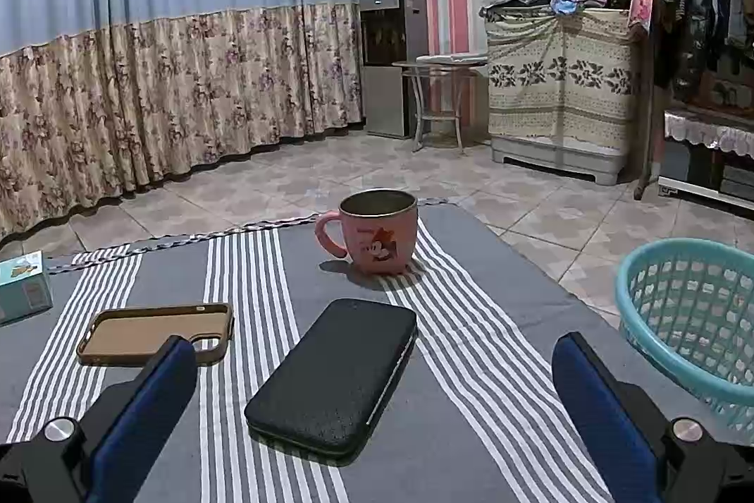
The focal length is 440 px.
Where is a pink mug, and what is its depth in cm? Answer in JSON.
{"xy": [375, 239], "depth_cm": 41.0}
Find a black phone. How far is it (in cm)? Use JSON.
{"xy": [333, 374], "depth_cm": 28.8}
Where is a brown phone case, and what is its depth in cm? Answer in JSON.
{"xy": [154, 333], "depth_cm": 35.4}
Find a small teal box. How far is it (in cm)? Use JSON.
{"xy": [9, 289], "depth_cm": 35.4}
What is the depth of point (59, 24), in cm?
161.6
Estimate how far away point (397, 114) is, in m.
2.904
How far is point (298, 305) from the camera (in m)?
0.396
